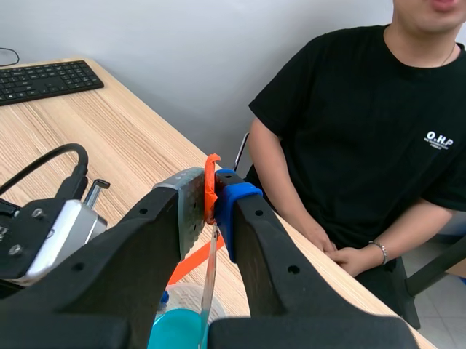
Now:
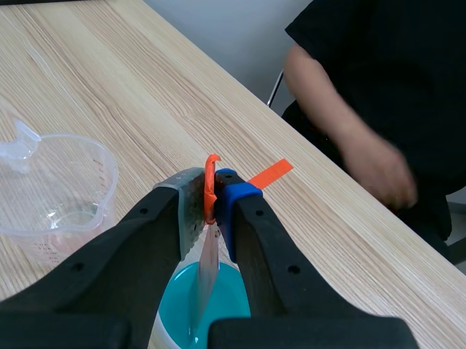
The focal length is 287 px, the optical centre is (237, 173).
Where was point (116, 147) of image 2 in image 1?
[106, 220]
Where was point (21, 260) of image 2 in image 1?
hidden
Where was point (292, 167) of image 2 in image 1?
hidden
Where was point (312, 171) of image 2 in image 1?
hidden
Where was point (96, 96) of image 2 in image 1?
[89, 177]
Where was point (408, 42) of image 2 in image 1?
[336, 120]
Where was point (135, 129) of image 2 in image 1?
[120, 204]
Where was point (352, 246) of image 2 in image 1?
hidden
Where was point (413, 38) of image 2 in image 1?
[340, 117]
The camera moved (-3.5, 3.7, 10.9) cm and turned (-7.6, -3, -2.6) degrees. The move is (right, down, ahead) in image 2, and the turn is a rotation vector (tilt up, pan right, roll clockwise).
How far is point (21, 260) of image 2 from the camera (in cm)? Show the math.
Same point in image 1: hidden, so can't triangulate
Depth ≈ 24.8 cm
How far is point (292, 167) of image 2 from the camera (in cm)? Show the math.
Same point in image 1: hidden, so can't triangulate
Depth ≈ 39.7 cm
